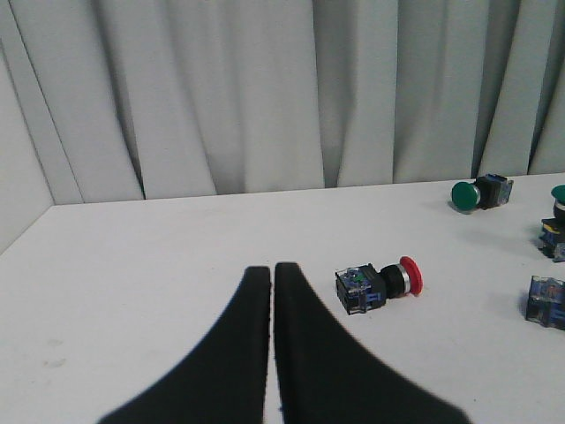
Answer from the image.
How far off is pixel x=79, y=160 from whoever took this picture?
60.6 centimetres

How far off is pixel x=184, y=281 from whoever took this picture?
50.2 centimetres

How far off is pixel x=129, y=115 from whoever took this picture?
59.0 centimetres

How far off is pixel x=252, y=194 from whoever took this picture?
68.9 centimetres

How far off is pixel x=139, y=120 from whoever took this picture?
58.3 centimetres

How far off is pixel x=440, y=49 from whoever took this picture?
55.6 centimetres

